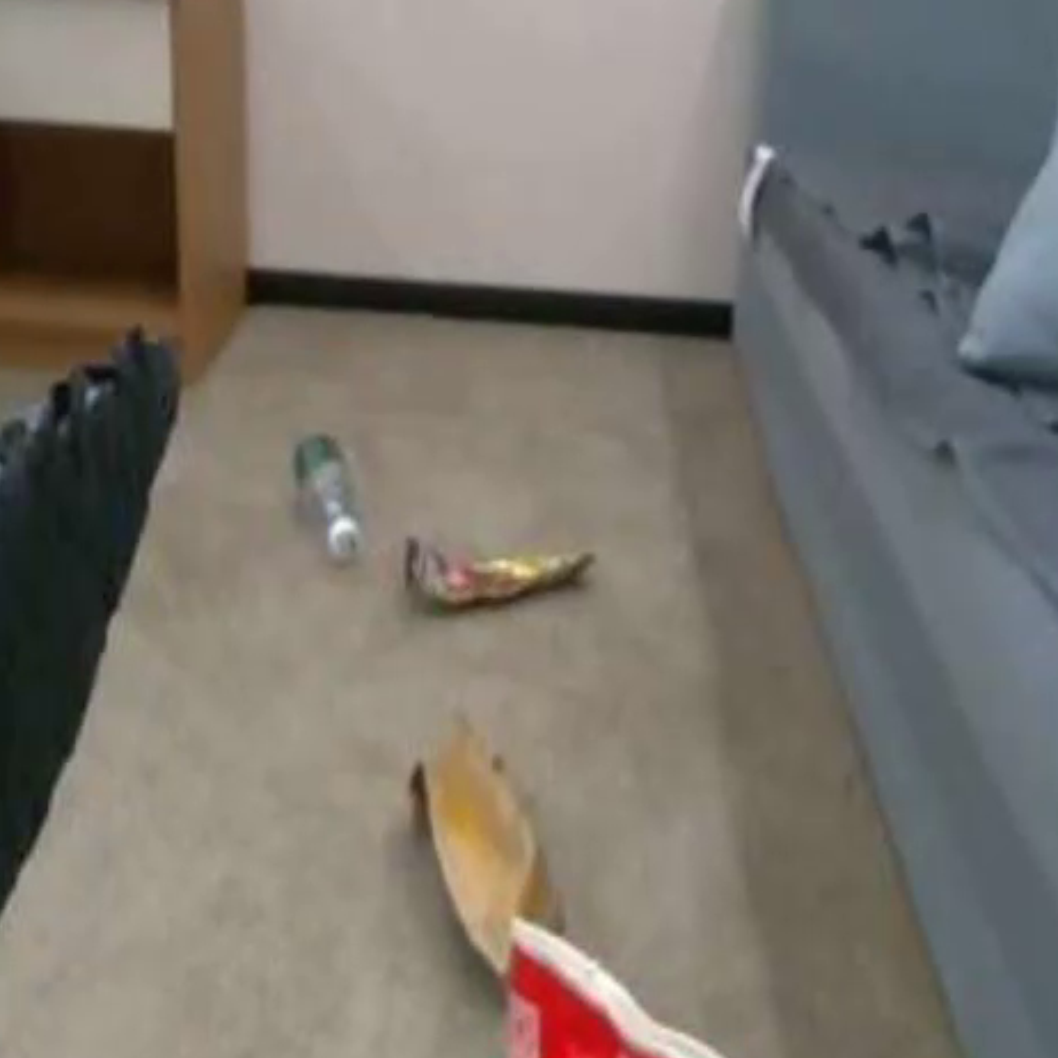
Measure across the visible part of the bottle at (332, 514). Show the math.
Actual size ~ 14.1 cm
Edge pixels: (313, 435), (344, 562)
Size in pixels = sqrt((344 - 313)**2 + (562 - 435)**2) = 131 px
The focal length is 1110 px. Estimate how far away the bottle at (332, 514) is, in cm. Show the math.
Distance from the camera = focal length * actual size / size in pixels = 1110 * 14.1 / 131 = 119.5 cm
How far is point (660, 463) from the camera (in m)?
1.49
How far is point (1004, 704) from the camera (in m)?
0.61
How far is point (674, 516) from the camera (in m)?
1.37
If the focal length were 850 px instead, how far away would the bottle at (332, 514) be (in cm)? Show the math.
Distance from the camera = focal length * actual size / size in pixels = 850 * 14.1 / 131 = 91.5 cm
